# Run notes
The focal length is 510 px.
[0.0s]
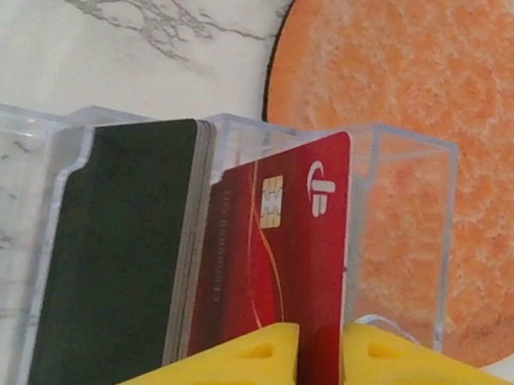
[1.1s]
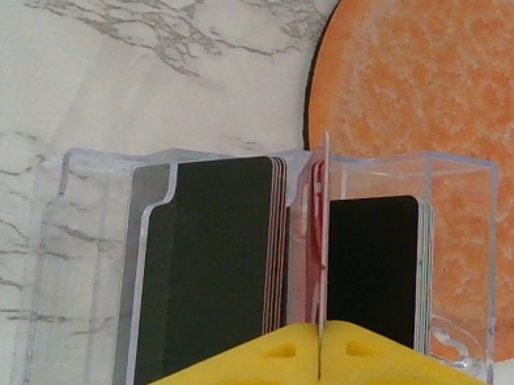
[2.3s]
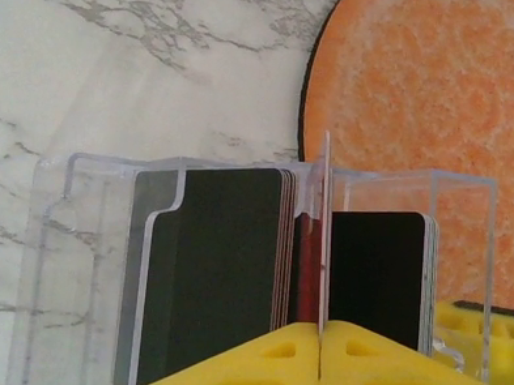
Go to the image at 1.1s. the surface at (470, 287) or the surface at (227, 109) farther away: the surface at (470, 287)
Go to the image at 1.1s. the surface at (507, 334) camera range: 249 millimeters
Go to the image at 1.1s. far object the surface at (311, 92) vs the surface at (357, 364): the surface at (311, 92)
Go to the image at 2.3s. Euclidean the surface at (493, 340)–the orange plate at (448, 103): 136 millimeters
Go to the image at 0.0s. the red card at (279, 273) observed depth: 98 millimeters
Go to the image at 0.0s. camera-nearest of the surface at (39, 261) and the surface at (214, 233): the surface at (214, 233)
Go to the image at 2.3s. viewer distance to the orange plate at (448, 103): 255 millimeters
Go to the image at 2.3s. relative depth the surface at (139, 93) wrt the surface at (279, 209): 52 millimeters
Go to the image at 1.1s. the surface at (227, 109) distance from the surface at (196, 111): 13 millimeters
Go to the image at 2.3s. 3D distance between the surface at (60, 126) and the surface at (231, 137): 61 millimeters
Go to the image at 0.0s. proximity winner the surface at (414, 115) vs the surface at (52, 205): the surface at (52, 205)
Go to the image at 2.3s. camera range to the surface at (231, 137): 206 millimeters
